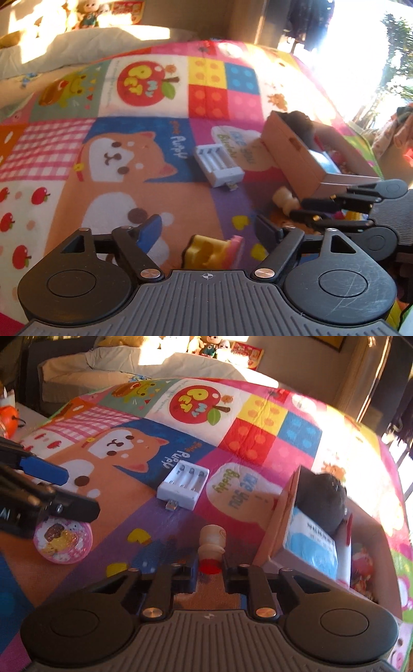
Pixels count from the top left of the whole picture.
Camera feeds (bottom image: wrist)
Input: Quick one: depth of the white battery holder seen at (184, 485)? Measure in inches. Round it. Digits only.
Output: 10
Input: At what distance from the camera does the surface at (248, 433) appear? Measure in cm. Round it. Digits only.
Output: 39
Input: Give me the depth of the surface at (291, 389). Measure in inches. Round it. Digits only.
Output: 42
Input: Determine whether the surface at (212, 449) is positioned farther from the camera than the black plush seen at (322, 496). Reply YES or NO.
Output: YES
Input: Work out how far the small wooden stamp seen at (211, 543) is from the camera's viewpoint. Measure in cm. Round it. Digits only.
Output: 14
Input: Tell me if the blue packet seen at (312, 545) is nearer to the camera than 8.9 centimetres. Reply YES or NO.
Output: NO
